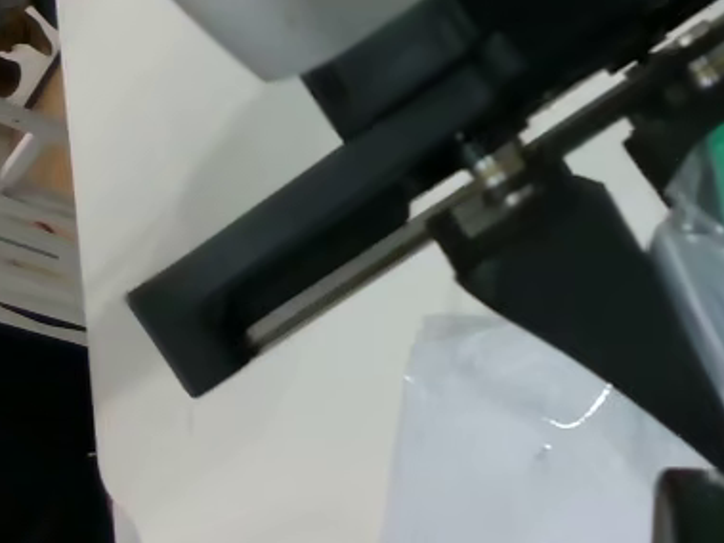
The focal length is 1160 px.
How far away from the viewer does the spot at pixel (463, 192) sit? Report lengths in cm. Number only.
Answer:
15.7
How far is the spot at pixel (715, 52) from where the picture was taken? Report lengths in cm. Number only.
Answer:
15.0
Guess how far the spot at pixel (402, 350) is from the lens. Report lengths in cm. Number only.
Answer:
32.7
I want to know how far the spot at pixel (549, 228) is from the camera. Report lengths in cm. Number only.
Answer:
15.3
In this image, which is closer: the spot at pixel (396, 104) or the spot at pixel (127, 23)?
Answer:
spot at pixel (396, 104)
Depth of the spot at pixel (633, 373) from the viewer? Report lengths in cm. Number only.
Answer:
14.7
